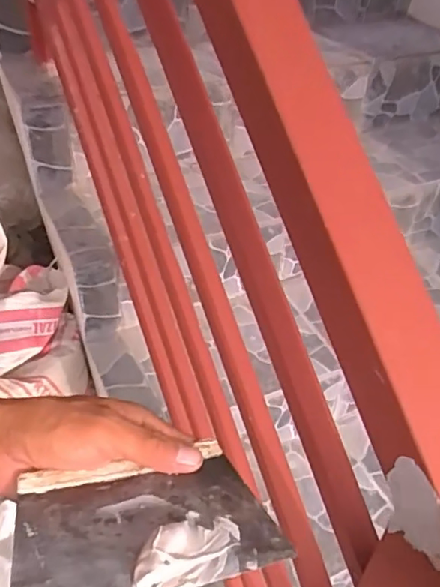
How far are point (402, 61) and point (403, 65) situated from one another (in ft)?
0.04

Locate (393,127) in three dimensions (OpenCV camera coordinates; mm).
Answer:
(480, -458, 1497)

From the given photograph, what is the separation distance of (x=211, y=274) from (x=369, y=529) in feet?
1.05

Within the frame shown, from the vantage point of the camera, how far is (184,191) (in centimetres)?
62.7

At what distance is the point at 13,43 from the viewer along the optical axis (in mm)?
1194

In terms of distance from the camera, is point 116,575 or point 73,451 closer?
point 116,575

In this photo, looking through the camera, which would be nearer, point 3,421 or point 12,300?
point 3,421

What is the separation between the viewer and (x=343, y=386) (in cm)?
117.9

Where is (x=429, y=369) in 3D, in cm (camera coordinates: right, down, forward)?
(11.4, 4.2, 29.2)

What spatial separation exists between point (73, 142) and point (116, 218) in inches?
9.95

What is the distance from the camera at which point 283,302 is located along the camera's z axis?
463 millimetres

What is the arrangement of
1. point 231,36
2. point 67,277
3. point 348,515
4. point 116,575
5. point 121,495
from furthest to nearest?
point 67,277 → point 348,515 → point 231,36 → point 121,495 → point 116,575

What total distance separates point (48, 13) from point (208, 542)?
1.05 meters

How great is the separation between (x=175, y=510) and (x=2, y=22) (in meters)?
1.22

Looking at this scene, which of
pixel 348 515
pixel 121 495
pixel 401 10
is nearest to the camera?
pixel 121 495

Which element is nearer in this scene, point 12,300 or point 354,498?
point 354,498

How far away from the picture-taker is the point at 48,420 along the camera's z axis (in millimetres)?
308

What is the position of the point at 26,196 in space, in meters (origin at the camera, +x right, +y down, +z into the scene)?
(-0.480, -0.240, 1.376)

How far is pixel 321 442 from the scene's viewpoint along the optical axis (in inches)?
17.52

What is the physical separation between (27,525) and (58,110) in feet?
3.20

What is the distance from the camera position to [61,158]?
1169 mm

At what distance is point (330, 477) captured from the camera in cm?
43.9

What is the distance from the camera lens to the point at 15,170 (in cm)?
138.9
